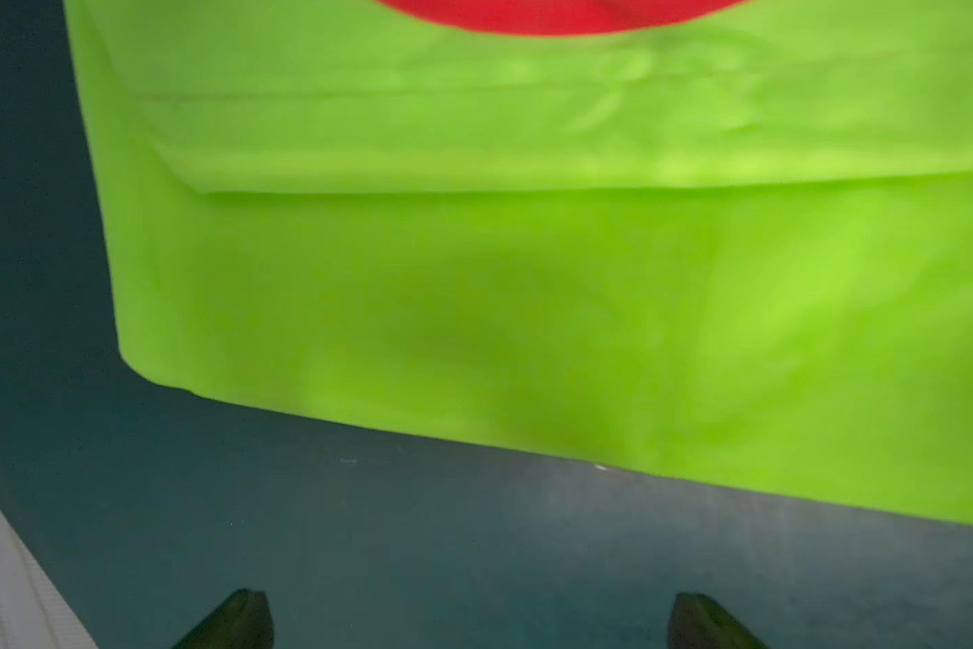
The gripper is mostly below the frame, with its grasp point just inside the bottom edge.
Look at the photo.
fingertips to the fabric located at (748, 246): 8.6 cm.
